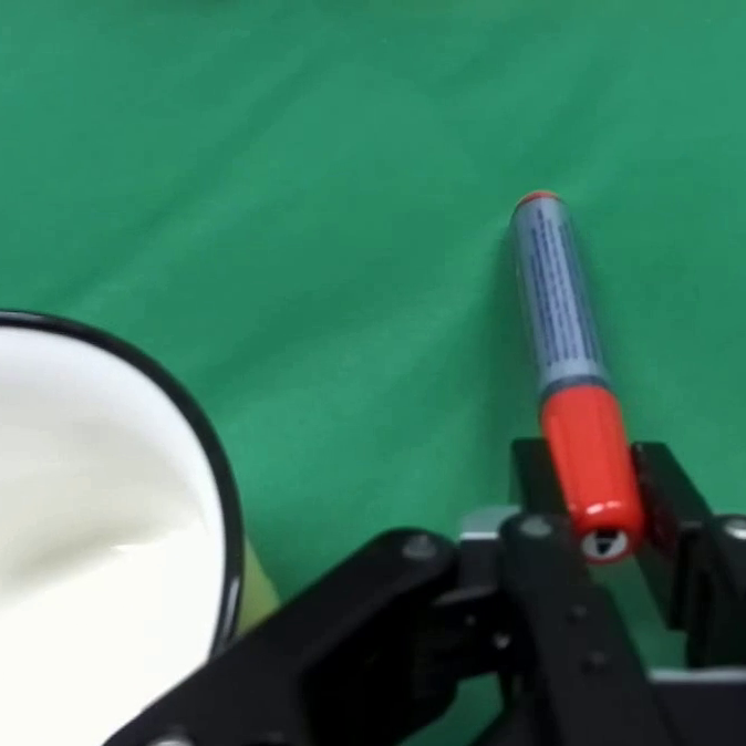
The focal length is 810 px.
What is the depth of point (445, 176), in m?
0.268
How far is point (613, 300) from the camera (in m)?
0.243
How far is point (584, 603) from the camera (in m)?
0.100
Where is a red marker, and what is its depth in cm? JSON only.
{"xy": [580, 413], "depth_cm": 17.5}
